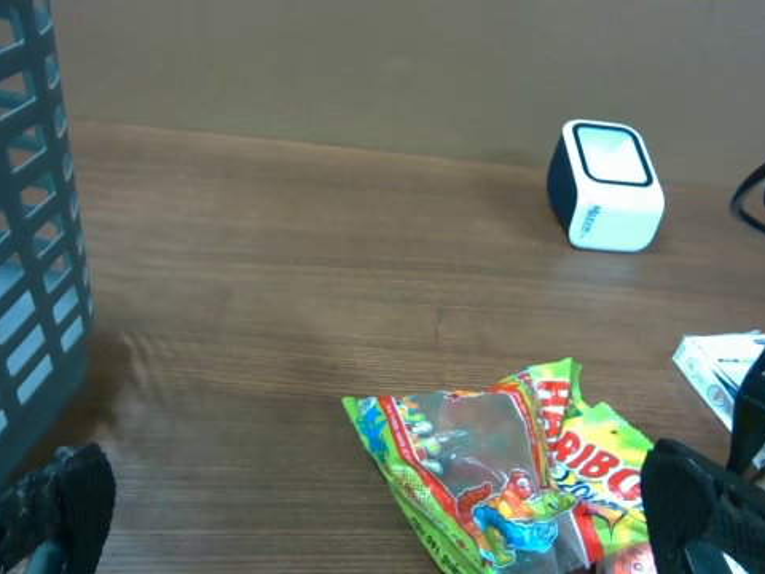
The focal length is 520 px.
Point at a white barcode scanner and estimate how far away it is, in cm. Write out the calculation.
Pixel: (608, 201)
Opposite edges: (547, 181), (661, 189)
Span in the image = √((661 − 547)² + (189 − 181)²) = 114 px
Physical span ≈ 11.2 cm
Depth = focal length × physical span ÷ span in the image = 520 × 11.2 ÷ 114 = 51.1 cm
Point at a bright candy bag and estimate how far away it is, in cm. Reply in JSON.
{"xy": [509, 463], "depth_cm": 26.9}
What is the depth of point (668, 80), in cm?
57.6
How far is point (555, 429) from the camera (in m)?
0.308
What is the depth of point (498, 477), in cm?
26.1
